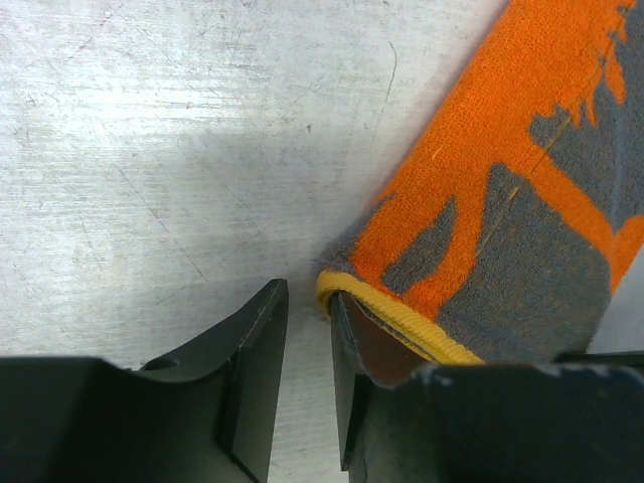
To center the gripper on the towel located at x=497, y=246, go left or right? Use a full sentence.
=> With respect to the fingers, the towel located at x=497, y=246 is located on the right.
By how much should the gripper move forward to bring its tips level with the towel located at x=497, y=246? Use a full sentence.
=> The forward offset of the towel located at x=497, y=246 from the gripper's fingertips along the approach axis is 1.1 inches.
